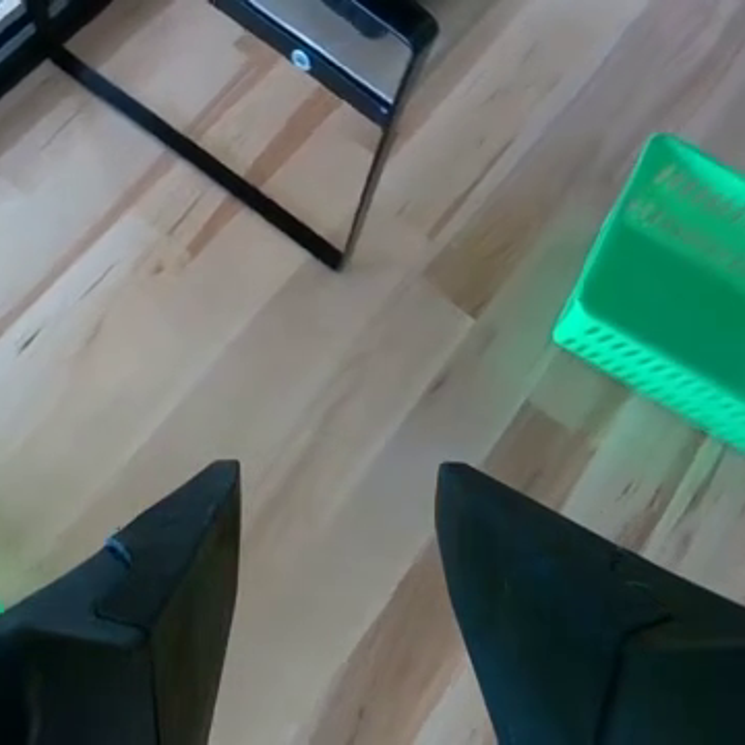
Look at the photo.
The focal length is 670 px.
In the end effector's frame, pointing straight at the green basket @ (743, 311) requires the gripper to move down.
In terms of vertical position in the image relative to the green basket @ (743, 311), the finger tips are further down.
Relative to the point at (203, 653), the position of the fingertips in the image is higher.
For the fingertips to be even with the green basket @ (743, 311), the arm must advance 26.3 cm.
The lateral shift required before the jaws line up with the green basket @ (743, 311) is 24.0 cm right.
